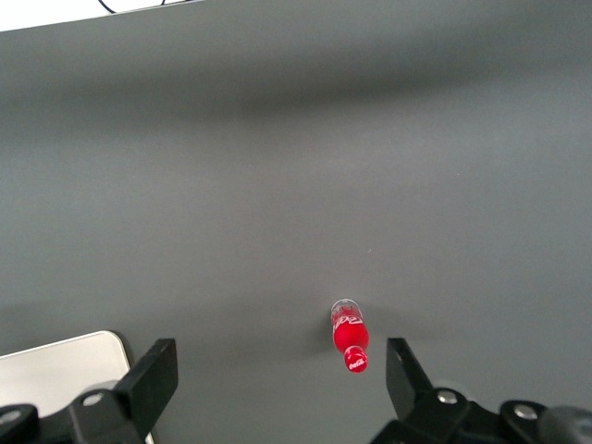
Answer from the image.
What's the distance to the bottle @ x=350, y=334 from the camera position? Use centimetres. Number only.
53.4
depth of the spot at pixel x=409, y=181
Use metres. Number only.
0.615
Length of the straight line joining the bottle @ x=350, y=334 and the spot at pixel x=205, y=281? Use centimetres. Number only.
26.8
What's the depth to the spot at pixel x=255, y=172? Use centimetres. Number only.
62.4
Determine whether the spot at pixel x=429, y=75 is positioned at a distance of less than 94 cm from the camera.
Yes
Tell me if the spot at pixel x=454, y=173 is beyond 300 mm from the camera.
Yes
